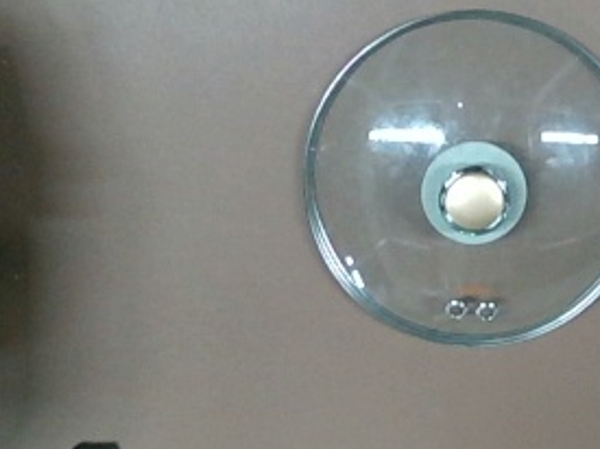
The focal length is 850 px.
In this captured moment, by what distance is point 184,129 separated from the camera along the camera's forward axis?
24.35 inches

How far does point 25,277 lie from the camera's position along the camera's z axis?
2.189ft

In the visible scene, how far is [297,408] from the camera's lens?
0.652 m

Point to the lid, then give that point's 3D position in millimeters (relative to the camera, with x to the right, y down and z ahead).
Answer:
(478, 175), at (118, -32, 546)

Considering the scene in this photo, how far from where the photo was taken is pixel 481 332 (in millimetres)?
611

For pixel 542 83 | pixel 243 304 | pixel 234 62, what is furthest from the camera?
pixel 243 304

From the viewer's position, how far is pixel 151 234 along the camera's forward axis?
0.641 metres

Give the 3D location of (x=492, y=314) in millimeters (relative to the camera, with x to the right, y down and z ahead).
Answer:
(140, 66, 607)

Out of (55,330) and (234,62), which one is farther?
(55,330)

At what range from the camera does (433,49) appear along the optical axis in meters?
0.571

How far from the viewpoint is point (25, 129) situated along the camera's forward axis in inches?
25.21

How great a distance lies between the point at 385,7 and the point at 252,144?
0.135 meters

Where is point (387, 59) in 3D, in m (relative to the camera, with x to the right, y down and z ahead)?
(0.061, -0.114, 0.579)

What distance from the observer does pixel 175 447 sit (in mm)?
678

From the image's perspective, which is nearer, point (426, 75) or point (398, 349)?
point (426, 75)

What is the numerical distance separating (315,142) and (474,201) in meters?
0.125

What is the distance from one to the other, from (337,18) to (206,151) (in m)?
0.134

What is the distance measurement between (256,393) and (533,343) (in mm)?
211
